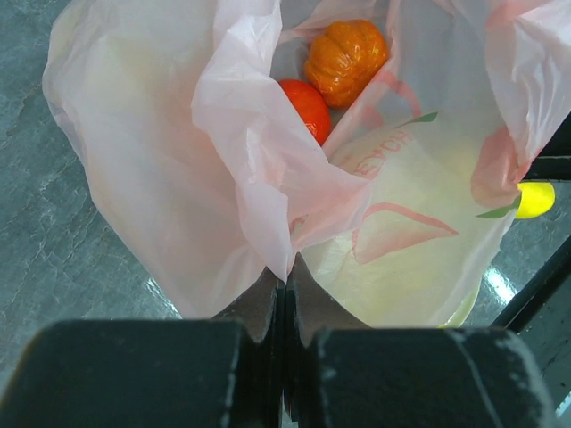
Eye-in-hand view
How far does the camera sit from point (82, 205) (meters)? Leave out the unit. 0.306
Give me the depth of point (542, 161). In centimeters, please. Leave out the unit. 27.1
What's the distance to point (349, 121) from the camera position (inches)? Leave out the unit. 12.0
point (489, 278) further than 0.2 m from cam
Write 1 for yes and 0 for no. 1
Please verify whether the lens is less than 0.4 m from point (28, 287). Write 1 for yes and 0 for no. 1
